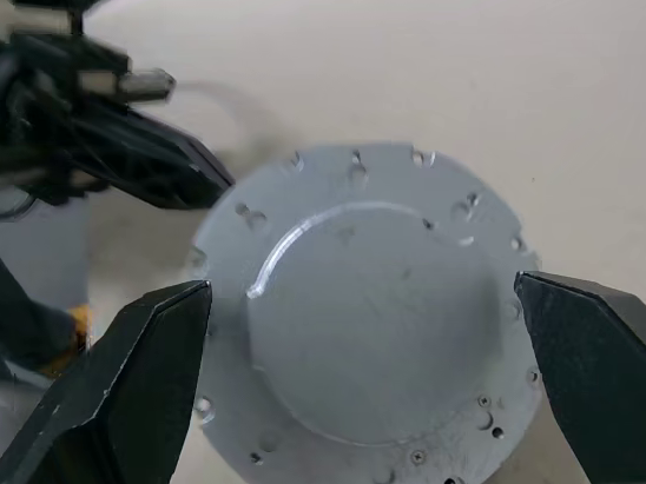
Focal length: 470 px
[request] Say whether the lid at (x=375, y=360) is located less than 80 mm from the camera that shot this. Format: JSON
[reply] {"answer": false}
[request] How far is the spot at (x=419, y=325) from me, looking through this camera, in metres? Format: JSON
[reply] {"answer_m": 0.102}
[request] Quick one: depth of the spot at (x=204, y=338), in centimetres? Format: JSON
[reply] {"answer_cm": 9.4}
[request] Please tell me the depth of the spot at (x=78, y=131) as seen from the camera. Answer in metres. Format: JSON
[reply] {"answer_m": 0.168}
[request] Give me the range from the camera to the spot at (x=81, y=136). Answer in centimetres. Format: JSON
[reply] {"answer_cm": 16.8}
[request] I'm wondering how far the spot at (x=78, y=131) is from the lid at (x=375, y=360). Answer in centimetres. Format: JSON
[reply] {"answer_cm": 13.8}
